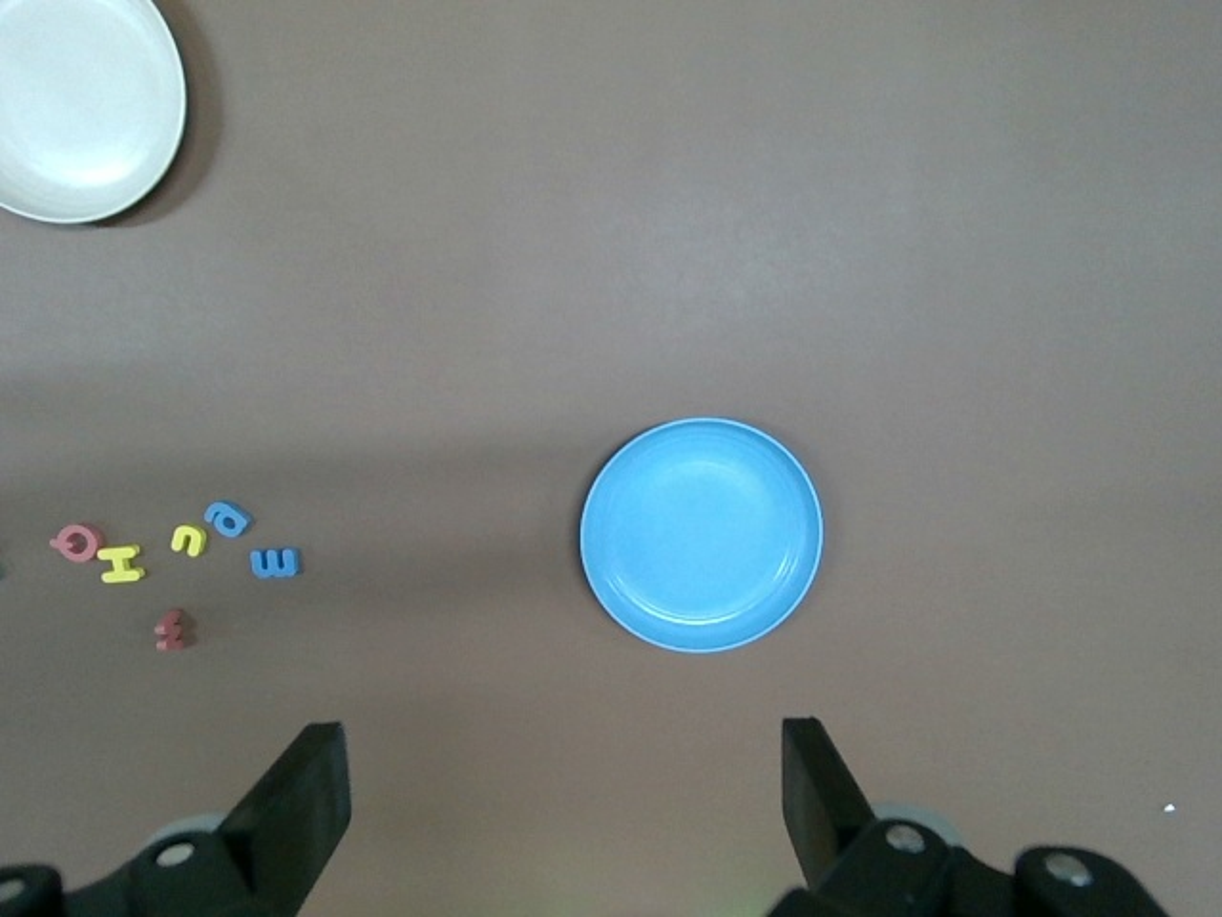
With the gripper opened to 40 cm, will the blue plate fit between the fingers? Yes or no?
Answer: yes
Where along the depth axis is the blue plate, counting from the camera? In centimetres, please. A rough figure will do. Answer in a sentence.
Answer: From where the picture was taken, the blue plate is about 62 cm away.
